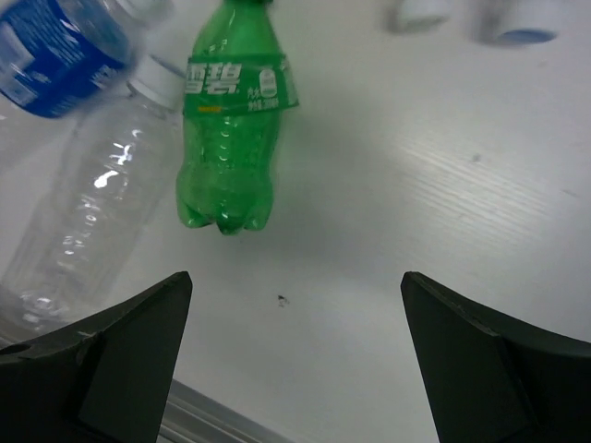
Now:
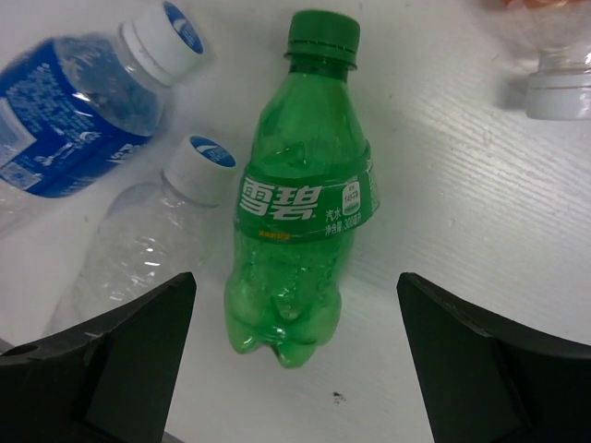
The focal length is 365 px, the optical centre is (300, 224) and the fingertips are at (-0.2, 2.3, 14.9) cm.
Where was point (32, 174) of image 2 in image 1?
[29, 91]
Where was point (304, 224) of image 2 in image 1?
[230, 98]
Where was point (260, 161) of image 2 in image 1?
[199, 53]
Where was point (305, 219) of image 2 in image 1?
[230, 93]
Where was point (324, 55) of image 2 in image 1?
out of view
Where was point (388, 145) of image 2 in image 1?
[308, 67]
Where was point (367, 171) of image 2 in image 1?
[282, 69]
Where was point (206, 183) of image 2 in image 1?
[163, 86]
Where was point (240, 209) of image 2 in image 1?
[185, 96]
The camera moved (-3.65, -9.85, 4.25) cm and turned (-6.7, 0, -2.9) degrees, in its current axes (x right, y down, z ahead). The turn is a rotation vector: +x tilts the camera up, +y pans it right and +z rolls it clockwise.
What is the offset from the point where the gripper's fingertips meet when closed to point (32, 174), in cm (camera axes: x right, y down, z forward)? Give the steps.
Same point in image 1: (29, 91)
Lens distortion: small
Corrected for the turn = (29, 91) rotated by (6.7, 0, 2.9) degrees = (23, 26)
Shift in y = 26 − 174 = -148 px
Pixels from centre = 26 − 224 = -198 px
Depth = (focal length × move down − pixels from centre × move ahead) ÷ shift = (365 × (-9.85) − (-198) × 4.25) ÷ (-148) = (-3595.25 − (-841.5)) ÷ (-148) = -2753.75 ÷ (-148) = 18.6 cm
Right of the camera ≈ -13.8 cm
Down from the camera ≈ -2.5 cm
Offset = (right, down, depth) − fingertips = (-13.8, -2.5, 18.6) − (-0.2, 2.3, 14.9) = (-13.6, -4.8, 3.7) cm
Between the fingers? no
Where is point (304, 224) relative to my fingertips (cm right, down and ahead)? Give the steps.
Same point in image 1: (230, 98)
Lens distortion: small
Corrected for the turn = (230, 98) rotated by (6.7, 0, 2.9) degrees = (234, 44)
Shift in y = 44 − 224 = -180 px
Pixels from centre = 44 − 224 = -180 px
Depth = (focal length × move down − pixels from centre × move ahead) ÷ shift = (365 × (-9.85) − (-180) × 4.25) ÷ (-180) = (-3595.25 − (-765)) ÷ (-180) = -2830.25 ÷ (-180) = 15.7 cm
Right of the camera = (x − centre x) × depth ÷ focal length = (304 − 300) × 15.7 ÷ 365 = 0.2 cm
Down from the camera = (y − centre y) × depth ÷ focal length = (224 − 224) × 15.7 ÷ 365 = 0.0 cm
Offset = (right, down, depth) − fingertips = (0.2, 0.0, 15.7) − (-0.2, 2.3, 14.9) = (0.4, -2.3, 0.8) cm
Between the fingers? no
